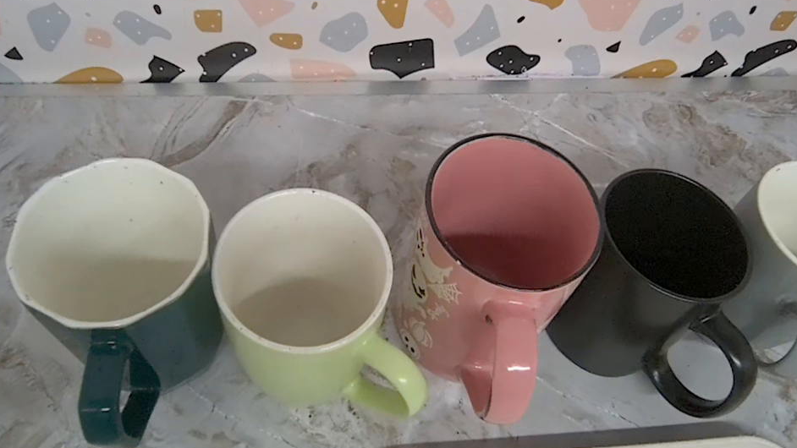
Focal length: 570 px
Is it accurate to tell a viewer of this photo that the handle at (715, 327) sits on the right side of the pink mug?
yes

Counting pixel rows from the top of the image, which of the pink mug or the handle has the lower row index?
the pink mug

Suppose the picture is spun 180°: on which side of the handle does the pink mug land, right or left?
right

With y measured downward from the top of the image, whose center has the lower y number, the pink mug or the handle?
the pink mug

